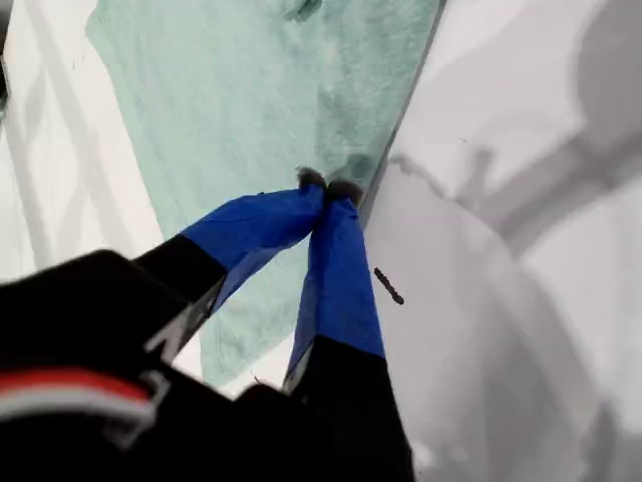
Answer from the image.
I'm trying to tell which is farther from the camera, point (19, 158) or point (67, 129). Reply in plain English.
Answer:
Point (19, 158) is more distant.
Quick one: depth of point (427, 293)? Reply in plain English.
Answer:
That's 229 millimeters.
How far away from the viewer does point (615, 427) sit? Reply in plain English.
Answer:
Looks like 180 millimeters.
